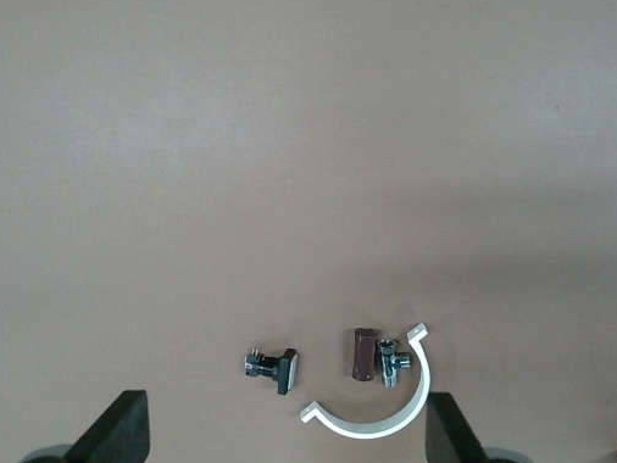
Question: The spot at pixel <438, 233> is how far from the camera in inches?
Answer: 22.8 inches

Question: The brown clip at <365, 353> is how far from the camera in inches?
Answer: 22.9 inches

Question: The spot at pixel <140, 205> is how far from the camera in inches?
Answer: 23.2 inches

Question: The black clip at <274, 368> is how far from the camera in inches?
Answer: 23.3 inches

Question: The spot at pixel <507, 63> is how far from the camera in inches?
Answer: 21.4 inches

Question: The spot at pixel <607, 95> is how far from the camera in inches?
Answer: 21.5 inches

